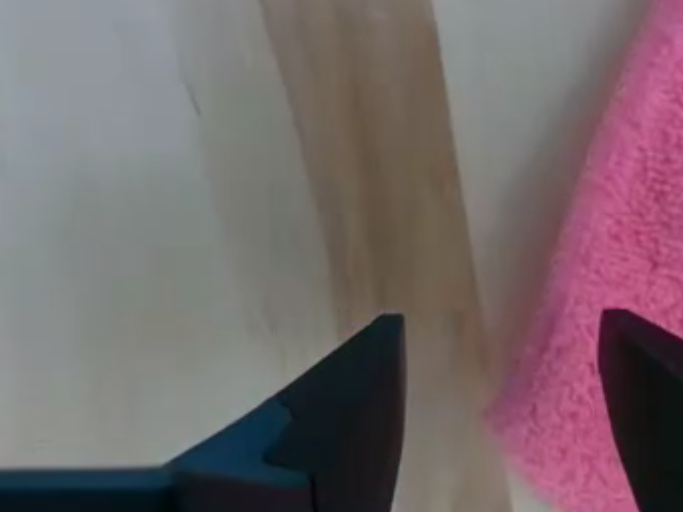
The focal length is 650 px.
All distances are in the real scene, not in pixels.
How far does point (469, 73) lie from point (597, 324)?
0.170 feet

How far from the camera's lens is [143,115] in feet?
0.382

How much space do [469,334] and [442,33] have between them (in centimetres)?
5.6

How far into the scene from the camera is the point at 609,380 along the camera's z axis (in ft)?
0.317

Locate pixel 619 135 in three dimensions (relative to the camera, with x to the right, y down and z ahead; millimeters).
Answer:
(49, -21, 108)

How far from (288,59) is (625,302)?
0.075m

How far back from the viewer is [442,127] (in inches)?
4.51

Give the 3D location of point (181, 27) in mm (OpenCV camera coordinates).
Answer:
(-26, -38, 112)

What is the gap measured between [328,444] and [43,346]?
8.3cm

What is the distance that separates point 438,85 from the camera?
113 mm

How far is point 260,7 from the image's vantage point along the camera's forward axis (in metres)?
0.111

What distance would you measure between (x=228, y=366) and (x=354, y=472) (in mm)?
61

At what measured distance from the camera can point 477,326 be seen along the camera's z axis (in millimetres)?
124

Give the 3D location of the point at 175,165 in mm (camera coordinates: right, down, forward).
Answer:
(-28, -16, 118)

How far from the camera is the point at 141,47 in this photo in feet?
0.372

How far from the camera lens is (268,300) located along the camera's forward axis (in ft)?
0.407

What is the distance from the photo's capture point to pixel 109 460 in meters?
0.134
